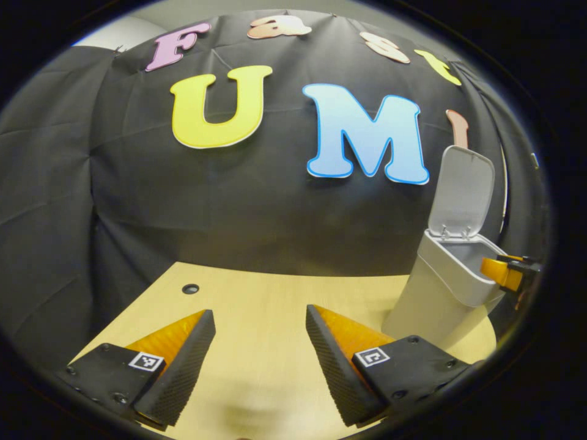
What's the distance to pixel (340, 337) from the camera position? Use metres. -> 0.095 m
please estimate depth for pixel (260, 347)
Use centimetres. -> 34.0 cm
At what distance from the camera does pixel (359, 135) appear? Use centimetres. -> 48.4 cm
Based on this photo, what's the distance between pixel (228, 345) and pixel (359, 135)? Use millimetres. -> 681 mm
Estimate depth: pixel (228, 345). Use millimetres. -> 329 mm
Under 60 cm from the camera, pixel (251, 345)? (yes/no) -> Yes
